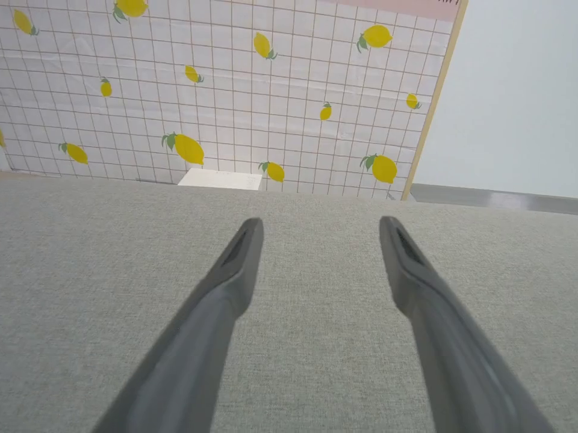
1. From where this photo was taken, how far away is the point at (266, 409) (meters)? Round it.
0.17 m
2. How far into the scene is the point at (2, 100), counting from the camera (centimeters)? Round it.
80 cm
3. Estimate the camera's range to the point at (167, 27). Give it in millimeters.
687 mm
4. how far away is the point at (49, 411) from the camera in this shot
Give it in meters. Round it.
0.17 m
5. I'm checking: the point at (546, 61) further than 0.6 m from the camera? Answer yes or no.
yes
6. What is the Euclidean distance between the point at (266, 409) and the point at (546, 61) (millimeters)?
1166 mm
